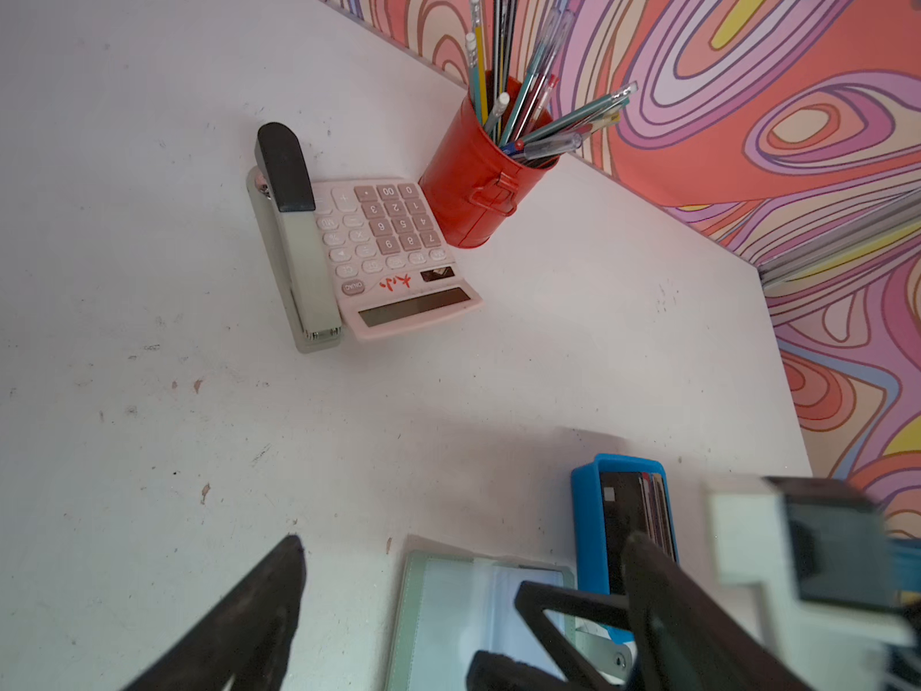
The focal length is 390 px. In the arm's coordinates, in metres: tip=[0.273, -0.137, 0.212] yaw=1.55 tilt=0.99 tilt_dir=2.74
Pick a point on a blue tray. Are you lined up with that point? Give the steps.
Blue tray: at (583, 514)
Going straight down, the gripper lands at: (309, 542)
Offset right in the picture ≈ 0.224 m
Offset up in the picture ≈ 0.017 m
Picture right, in the arm's axes = (cos(yaw), sin(yaw)) = (cos(1.55), sin(1.55)) = (0.021, 1.000)
Picture up, in the arm's axes = (-sin(yaw), cos(yaw)) = (-1.000, 0.021)
Move = offset right · picture right + offset up · picture up = 0.224 · (0.021, 1.000) + 0.017 · (-1.000, 0.021) = (-0.012, 0.224) m
New position = tip + move = (0.273, -0.137) + (-0.012, 0.224) = (0.261, 0.087) m
Length of the move = √((-0.012)² + 0.224²) = 0.224 m
Lined up (within 0.02 m)? 0.224 ≥ 0.02, so no
